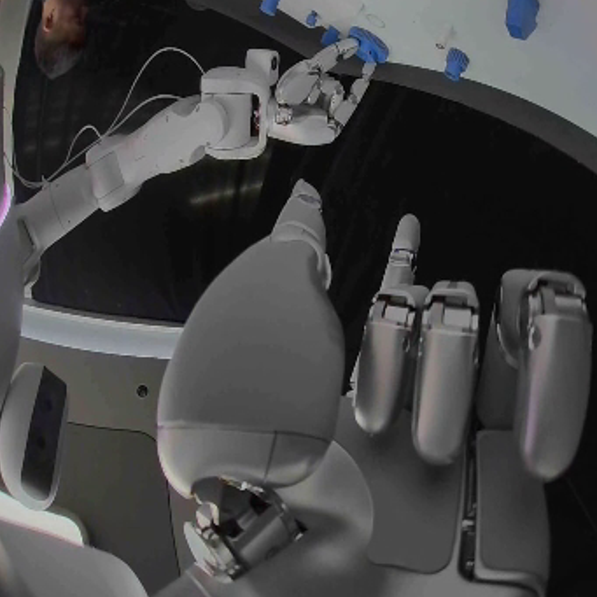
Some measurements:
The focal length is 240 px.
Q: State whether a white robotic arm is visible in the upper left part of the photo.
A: Yes, it is.
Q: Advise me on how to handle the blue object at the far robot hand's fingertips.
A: Pinch it gently between the fingertips and keep clear of the other small blue pieces nearby.
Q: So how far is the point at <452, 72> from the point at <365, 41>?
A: 0.140 meters.
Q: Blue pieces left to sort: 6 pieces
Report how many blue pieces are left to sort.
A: 6 pieces
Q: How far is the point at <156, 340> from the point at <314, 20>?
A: 1.943 meters.
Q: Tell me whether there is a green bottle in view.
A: No, there isn't.
